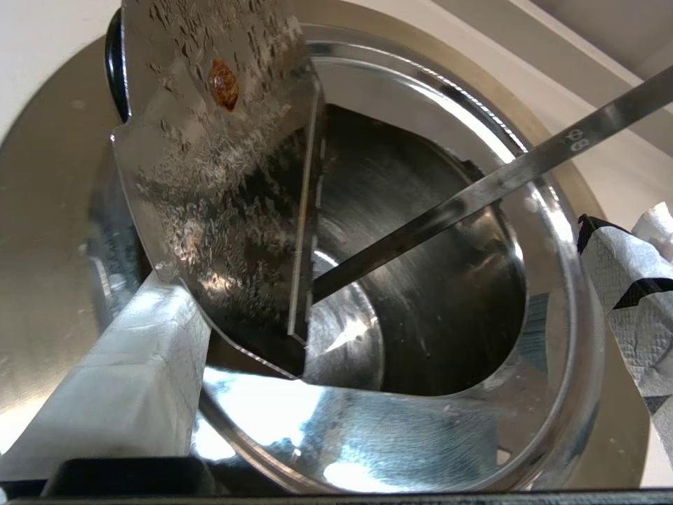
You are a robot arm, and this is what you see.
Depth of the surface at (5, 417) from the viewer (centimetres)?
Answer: The camera is 13.4 centimetres from the surface at (5, 417).
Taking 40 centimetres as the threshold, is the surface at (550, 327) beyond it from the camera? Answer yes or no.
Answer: No
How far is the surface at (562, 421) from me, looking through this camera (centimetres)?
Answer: The depth is 20.3 centimetres.
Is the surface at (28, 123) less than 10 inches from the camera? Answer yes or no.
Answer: Yes
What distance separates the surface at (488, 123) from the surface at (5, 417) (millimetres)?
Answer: Looks like 251 millimetres.
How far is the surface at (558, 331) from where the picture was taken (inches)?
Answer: That's 8.8 inches.
